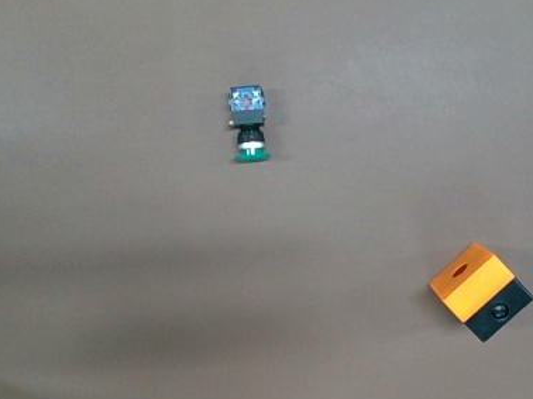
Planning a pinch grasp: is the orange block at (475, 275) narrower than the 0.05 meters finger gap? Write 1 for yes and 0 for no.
0
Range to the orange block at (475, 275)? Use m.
It's about 0.558 meters away.
